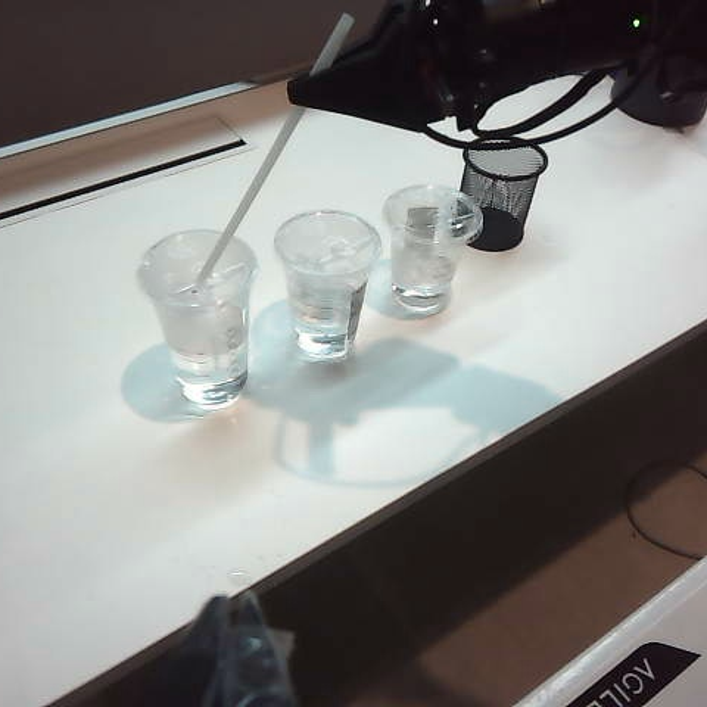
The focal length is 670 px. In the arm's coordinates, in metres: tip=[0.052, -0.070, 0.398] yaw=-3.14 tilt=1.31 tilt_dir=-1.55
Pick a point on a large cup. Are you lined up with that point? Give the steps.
Large cup: at (205, 320)
Going straight down, the gripper lands: below the picture
Error right in the picture ≈ -0.079 m
Error up in the picture ≈ 0.357 m
Picture right, in the arm's axes = (cos(yaw), sin(yaw)) = (cos(-3.14), sin(-3.14)) = (-1.000, -0.002)
Picture up, in the arm's axes = (-sin(yaw), cos(yaw)) = (0.002, -1.000)
Move = error right × picture right + error up × picture up = -0.079 × (-1.000, -0.002) + 0.357 × (0.002, -1.000) = (0.080, -0.357) m
Goal = tip + move = (0.052, -0.070) + (0.080, -0.357) = (0.132, -0.427) m
Distance to move = √(0.080² + (-0.357)²) = 0.366 m
Lined up (within 0.02 m)? 0.366 ≥ 0.02, so no
